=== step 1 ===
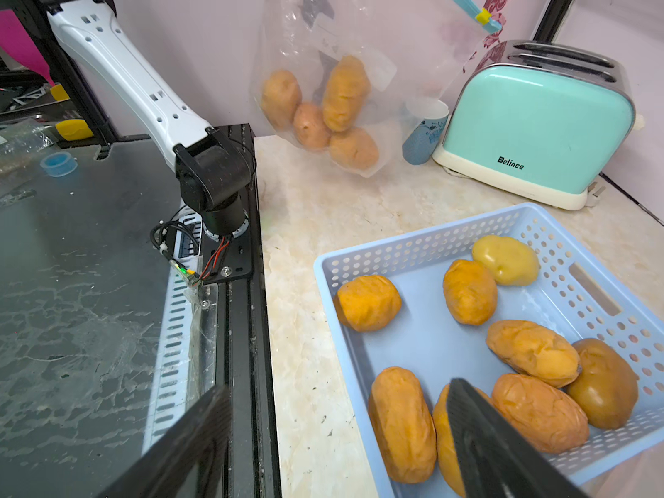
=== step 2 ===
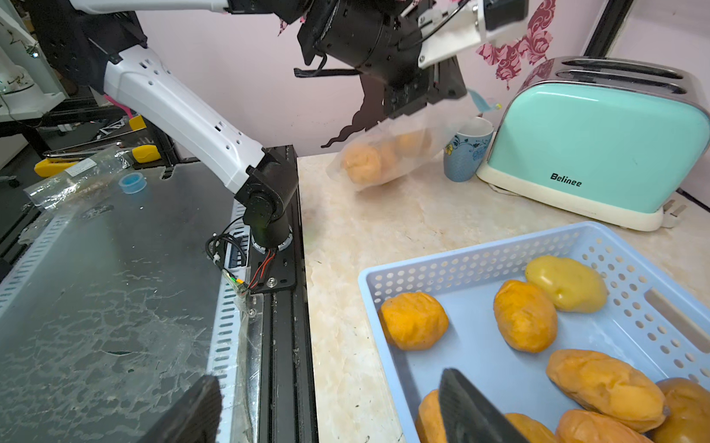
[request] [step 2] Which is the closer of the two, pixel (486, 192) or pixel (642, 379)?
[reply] Between pixel (642, 379) and pixel (486, 192), the nearer to the camera turns out to be pixel (642, 379).
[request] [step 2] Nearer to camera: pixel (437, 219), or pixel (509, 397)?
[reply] Of pixel (509, 397) and pixel (437, 219), the one nearer the lens is pixel (509, 397).
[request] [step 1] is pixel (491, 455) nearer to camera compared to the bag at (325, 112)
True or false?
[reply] True.
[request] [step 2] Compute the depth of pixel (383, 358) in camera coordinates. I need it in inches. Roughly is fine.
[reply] From the lens, pixel (383, 358) is about 11 inches away.
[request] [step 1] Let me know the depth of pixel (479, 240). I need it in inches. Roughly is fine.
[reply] The picture puts pixel (479, 240) at a depth of 16 inches.
